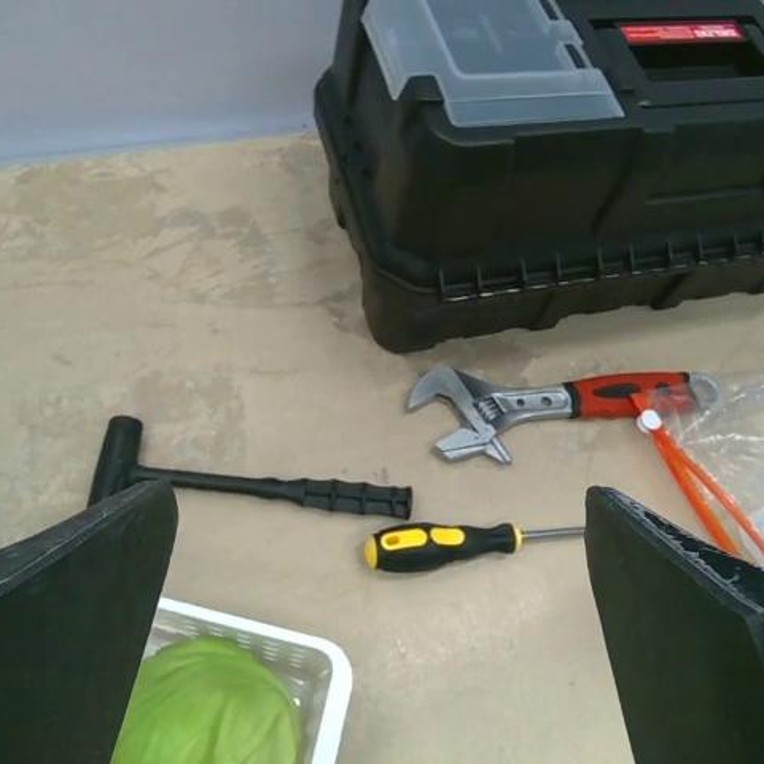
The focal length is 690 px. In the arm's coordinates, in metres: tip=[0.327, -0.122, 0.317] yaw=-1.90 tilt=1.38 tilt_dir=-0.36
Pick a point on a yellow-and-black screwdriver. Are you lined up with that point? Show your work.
Yellow-and-black screwdriver: at (414, 548)
Where the gripper would land if it went straight down: (327, 663)
Error right in the picture ≈ 0.051 m
Error up in the picture ≈ 0.077 m
Picture right, in the arm's axes = (cos(yaw), sin(yaw)) = (cos(-1.90), sin(-1.90)) = (-0.323, -0.946)
Picture up, in the arm's axes = (-sin(yaw), cos(yaw)) = (0.946, -0.323)
Move = error right × picture right + error up × picture up = 0.051 × (-0.323, -0.946) + 0.077 × (0.946, -0.323) = (0.056, -0.073) m
New position = tip + move = (0.327, -0.122) + (0.056, -0.073) = (0.383, -0.195) m
Distance to move = √(0.056² + (-0.073)²) = 0.092 m
Lined up (within 0.02 m)? 0.092 ≥ 0.02, so no
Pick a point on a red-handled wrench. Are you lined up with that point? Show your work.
Red-handled wrench: at (494, 406)
Where the gripper would land if it went straight down: (327, 663)
Error right in the picture ≈ 0.112 m
Error up in the picture ≈ 0.191 m
Picture right, in the arm's axes = (cos(yaw), sin(yaw)) = (cos(-1.90), sin(-1.90)) = (-0.323, -0.946)
Picture up, in the arm's axes = (-sin(yaw), cos(yaw)) = (0.946, -0.323)
Move = error right × picture right + error up × picture up = 0.112 × (-0.323, -0.946) + 0.191 × (0.946, -0.323) = (0.145, -0.168) m
New position = tip + move = (0.327, -0.122) + (0.145, -0.168) = (0.472, -0.290) m
Distance to move = √(0.145² + (-0.168)²) = 0.222 m
Lined up (within 0.02 m)? 0.222 ≥ 0.02, so no
